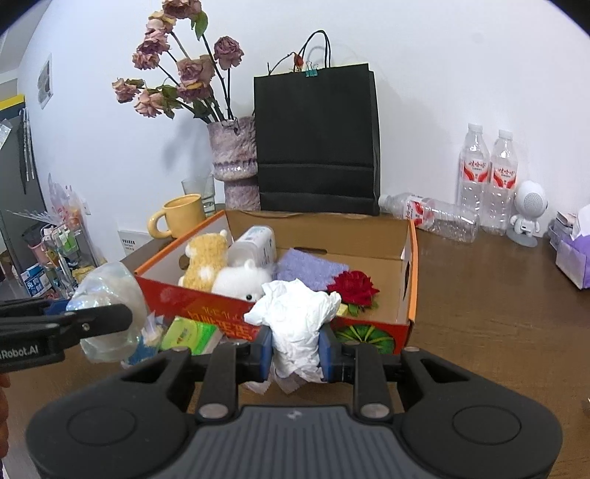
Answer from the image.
- the spot at (371, 242) distance from viewpoint: 42 cm
- farther from lens, the spot at (88, 165) or the spot at (118, 114): the spot at (88, 165)
- depth to the spot at (162, 134): 79 cm
- the spot at (422, 270) depth (from camera): 39 cm
- depth reading for the spot at (417, 452): 4 cm
- 3D distance between the spot at (422, 174) and the spot at (162, 134): 82 cm
- the spot at (422, 174) depth estimate: 54 cm
